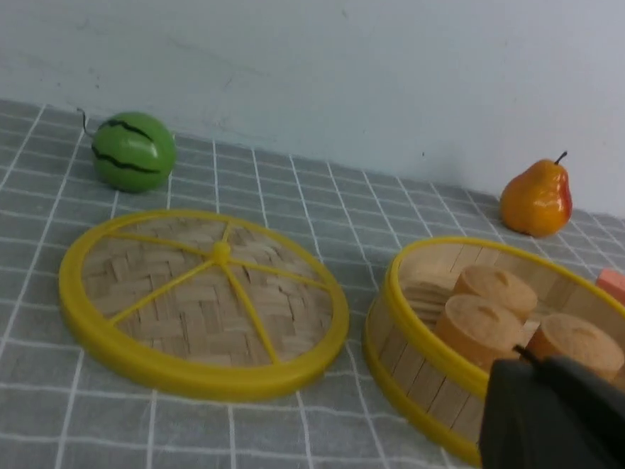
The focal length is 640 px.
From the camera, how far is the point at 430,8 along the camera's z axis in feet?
2.40

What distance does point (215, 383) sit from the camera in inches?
15.70

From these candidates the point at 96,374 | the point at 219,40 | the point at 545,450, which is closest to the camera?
the point at 545,450

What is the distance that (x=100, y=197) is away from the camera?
1.899 ft

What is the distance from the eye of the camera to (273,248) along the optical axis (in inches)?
21.12

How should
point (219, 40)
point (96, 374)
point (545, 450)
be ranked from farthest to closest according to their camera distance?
point (219, 40) → point (96, 374) → point (545, 450)

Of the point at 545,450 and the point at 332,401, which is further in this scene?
the point at 332,401

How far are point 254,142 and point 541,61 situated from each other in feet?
1.18

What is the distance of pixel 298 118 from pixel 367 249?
0.22 meters

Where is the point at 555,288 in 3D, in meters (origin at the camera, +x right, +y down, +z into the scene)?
(0.211, 0.047, 0.570)

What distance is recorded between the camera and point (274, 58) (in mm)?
733

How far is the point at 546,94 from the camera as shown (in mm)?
815

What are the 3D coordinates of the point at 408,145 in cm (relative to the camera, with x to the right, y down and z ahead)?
(12.1, -11.2, 82.1)

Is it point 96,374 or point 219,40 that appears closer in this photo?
point 96,374

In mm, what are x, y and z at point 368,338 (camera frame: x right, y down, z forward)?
(42, 79, 488)

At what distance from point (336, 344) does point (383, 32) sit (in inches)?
16.41

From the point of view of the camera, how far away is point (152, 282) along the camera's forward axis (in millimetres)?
444

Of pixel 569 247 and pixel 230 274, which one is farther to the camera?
pixel 569 247

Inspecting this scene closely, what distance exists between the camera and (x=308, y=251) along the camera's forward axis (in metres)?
0.60

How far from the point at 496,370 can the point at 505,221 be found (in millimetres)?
710

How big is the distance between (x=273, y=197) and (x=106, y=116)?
0.746 ft

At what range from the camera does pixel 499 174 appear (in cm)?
86.7

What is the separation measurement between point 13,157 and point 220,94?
0.25 meters
